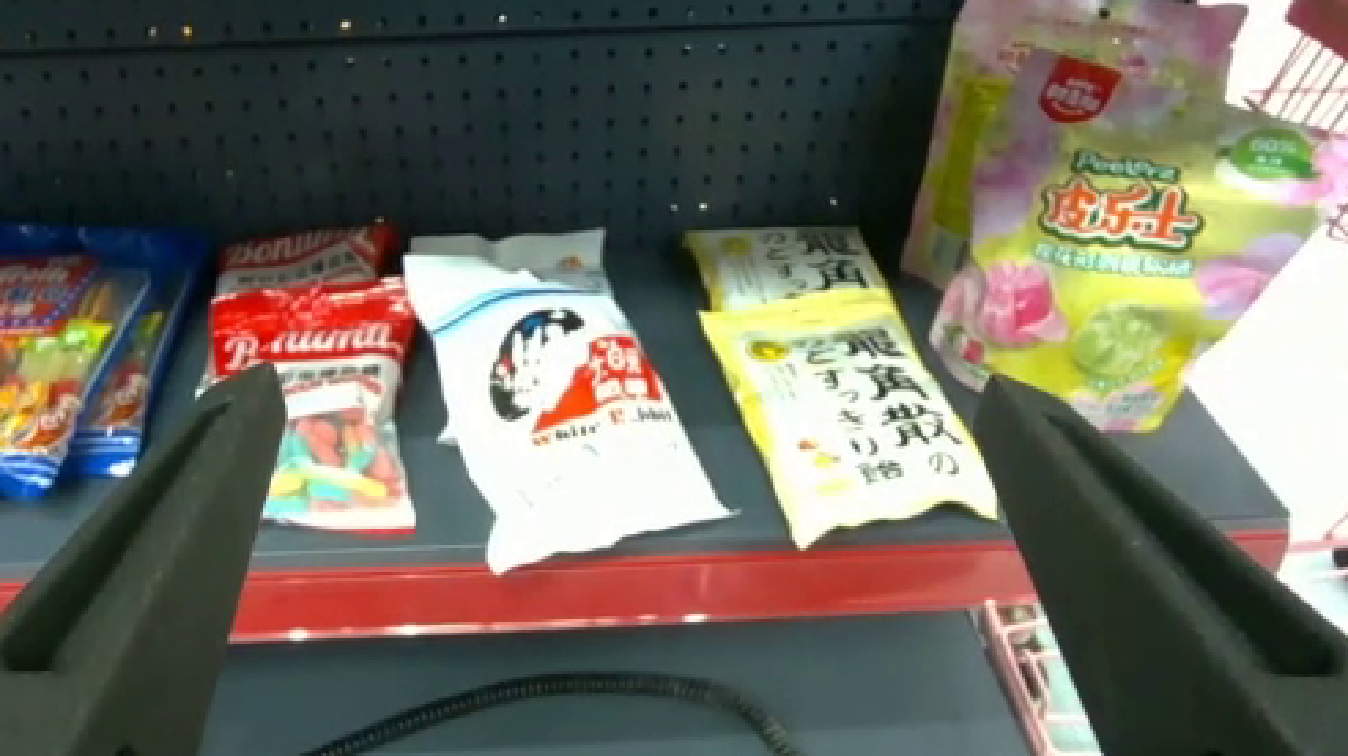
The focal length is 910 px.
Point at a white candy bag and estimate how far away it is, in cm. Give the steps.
Location: (579, 456)
Opposite edges: (451, 416), (645, 358)
Span in the image = sqrt((645 - 451)**2 + (416 - 358)**2) = 202 px
Real span ~ 11.0 cm
Distance from the camera = focal length * real span / span in the image = 910 * 11.0 / 202 = 49.6 cm
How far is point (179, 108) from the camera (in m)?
0.560
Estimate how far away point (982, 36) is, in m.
0.525
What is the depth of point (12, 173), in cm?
58.7
